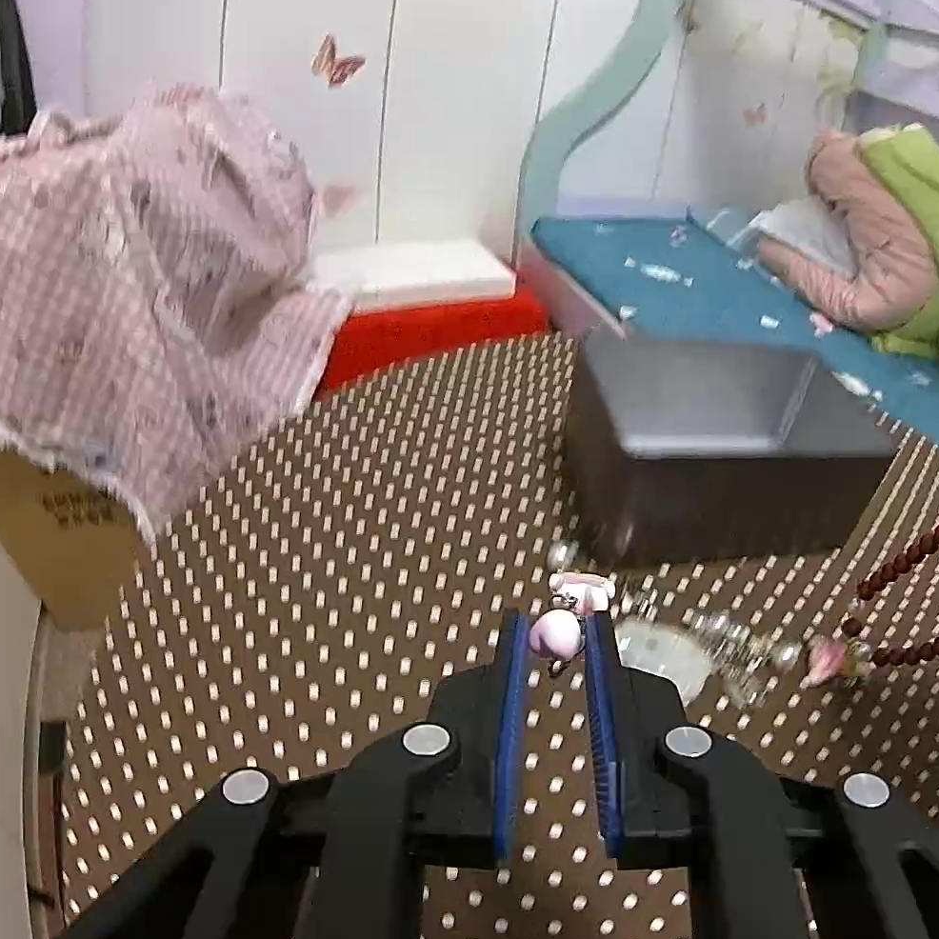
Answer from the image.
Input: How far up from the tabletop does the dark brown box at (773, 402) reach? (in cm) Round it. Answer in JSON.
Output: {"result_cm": 7}
